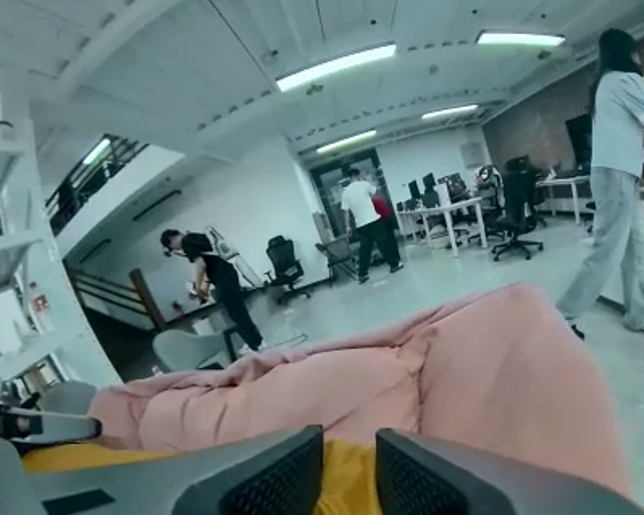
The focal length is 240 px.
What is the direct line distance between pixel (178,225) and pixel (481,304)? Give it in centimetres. About 503 cm
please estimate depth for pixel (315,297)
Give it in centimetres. About 386 cm
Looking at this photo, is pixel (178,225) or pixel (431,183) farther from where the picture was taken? Pixel (178,225)
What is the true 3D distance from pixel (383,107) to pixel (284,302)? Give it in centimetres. About 417 cm
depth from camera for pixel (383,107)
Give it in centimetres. About 444 cm
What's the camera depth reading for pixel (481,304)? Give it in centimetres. About 18 cm
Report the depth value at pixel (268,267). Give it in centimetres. About 437 cm
